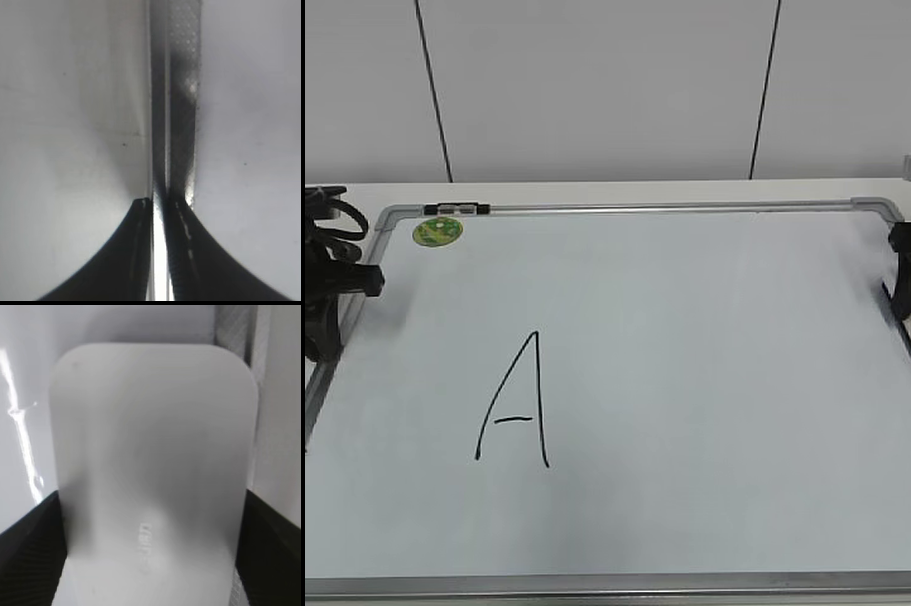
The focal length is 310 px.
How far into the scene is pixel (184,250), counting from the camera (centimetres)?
I'd say 8.2 centimetres.
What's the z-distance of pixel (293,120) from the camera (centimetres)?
Its depth is about 11.4 centimetres.
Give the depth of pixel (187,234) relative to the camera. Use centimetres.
It's about 8.9 centimetres away.
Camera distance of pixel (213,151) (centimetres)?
Maybe 11.8 centimetres.
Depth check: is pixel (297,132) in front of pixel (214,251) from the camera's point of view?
no
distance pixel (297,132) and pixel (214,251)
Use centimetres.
That's roughly 6.1 centimetres.
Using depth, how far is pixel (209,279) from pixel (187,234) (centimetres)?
Around 2.1 centimetres, point to point.
